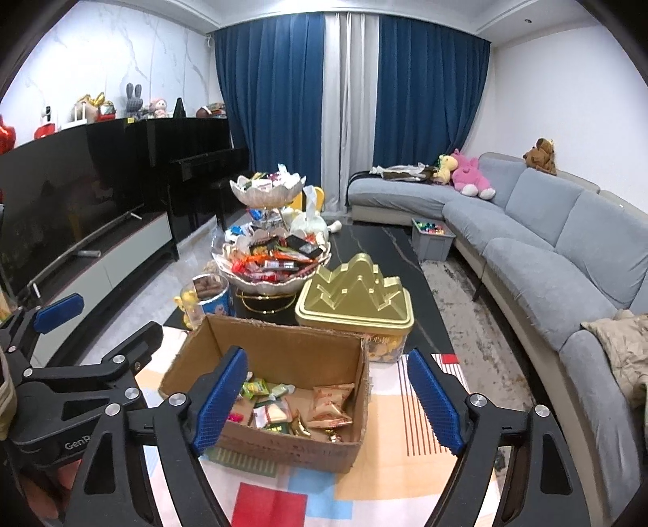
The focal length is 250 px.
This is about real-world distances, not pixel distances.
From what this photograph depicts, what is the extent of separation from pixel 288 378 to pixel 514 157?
2.60 meters

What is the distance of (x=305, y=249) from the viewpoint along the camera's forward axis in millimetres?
595

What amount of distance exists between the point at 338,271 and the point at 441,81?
108.30 inches

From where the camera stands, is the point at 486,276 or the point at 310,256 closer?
the point at 310,256

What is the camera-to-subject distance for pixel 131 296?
125.6 centimetres

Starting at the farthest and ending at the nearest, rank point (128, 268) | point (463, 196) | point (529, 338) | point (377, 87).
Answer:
point (377, 87)
point (463, 196)
point (128, 268)
point (529, 338)

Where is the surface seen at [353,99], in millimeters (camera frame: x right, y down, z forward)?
(265, -1856, 2094)

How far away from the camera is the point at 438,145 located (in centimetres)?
224.1

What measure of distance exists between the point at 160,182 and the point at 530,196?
108.18 inches

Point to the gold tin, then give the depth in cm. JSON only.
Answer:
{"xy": [354, 300], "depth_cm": 41.5}

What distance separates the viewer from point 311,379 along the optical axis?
0.38m

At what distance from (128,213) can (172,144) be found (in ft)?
2.19

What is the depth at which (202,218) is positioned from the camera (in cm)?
204.8

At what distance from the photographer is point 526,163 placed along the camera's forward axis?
143.4 cm

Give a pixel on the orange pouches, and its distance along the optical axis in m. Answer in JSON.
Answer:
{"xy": [329, 408], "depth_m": 0.322}

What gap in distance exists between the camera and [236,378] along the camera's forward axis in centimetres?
10.5

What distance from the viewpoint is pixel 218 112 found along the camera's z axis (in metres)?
2.09

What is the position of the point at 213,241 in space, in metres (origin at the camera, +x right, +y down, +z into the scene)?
(-0.321, -0.107, 0.646)

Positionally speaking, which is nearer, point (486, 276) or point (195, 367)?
point (195, 367)
